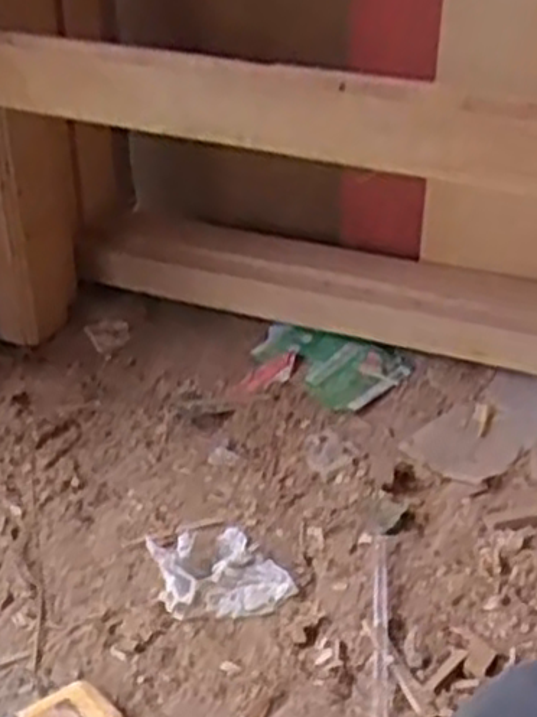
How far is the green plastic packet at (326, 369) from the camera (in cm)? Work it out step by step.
Endpoints: (254, 348), (400, 384)
Real size ≈ 15.9 cm
Size in pixels = √((400 − 254)² + (384 − 348)²) = 150 px
Focal length ≈ 1000 px
Depth = focal length × real size ÷ size in pixels = 1000 × 15.9 ÷ 150 = 106.0 cm
